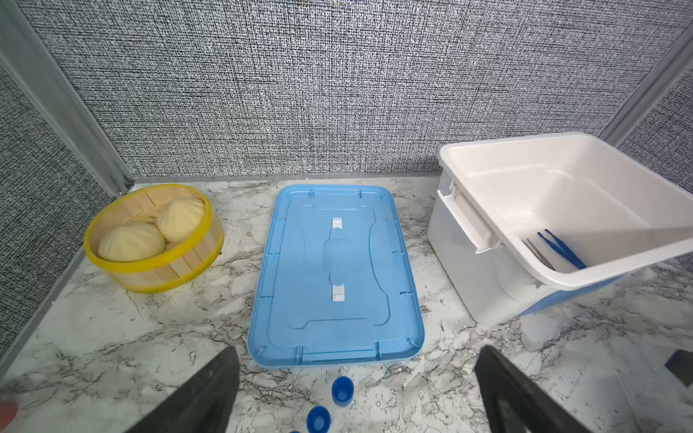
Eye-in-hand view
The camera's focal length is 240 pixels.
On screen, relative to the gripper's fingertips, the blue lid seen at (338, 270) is higher.
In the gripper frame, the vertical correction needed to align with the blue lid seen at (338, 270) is 6.4 inches down.
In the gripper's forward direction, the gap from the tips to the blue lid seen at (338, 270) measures 10.7 inches.
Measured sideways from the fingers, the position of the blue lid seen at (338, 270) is 1.1 inches left.
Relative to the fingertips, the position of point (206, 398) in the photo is lower.
